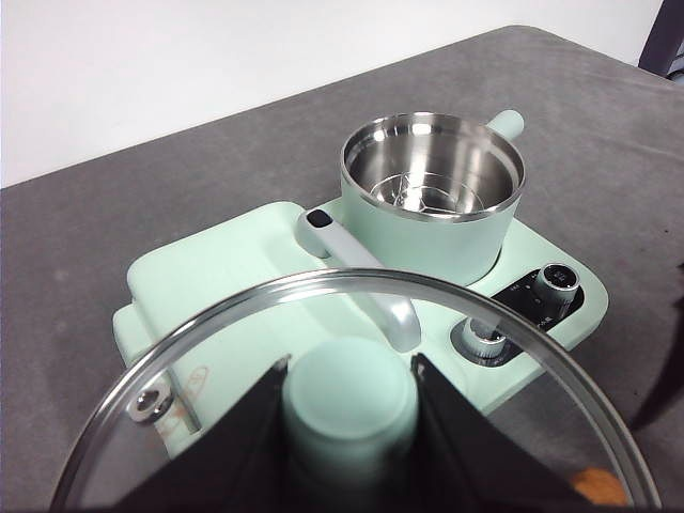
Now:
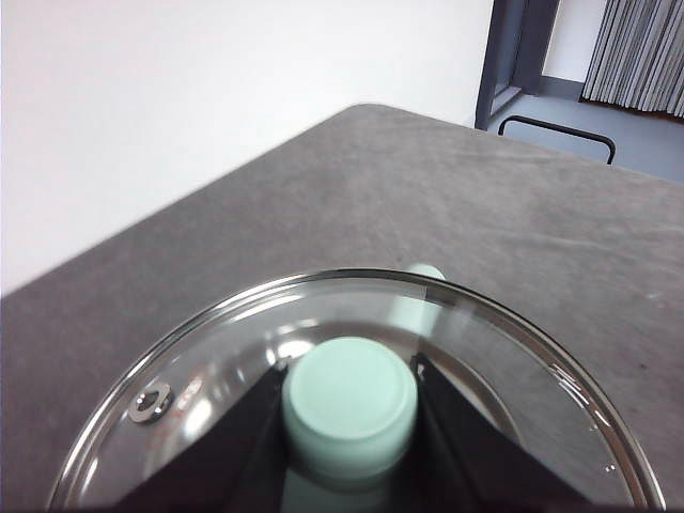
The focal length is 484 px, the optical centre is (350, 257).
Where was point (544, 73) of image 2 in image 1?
out of view
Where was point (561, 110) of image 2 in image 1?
out of view
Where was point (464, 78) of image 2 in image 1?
[633, 20]
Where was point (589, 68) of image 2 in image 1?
out of view
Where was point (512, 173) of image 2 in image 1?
[631, 96]
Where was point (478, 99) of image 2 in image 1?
[646, 46]
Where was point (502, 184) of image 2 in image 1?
[618, 102]
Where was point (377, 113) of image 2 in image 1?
[529, 34]
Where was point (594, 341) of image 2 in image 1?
[637, 210]
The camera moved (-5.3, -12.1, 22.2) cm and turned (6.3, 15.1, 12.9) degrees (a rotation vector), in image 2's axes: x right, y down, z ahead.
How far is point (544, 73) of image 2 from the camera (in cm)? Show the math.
In image 1: out of view, so can't triangulate
Depth ≈ 306.6 cm
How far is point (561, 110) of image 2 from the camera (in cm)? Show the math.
In image 1: out of view, so can't triangulate
Depth ≈ 286.7 cm
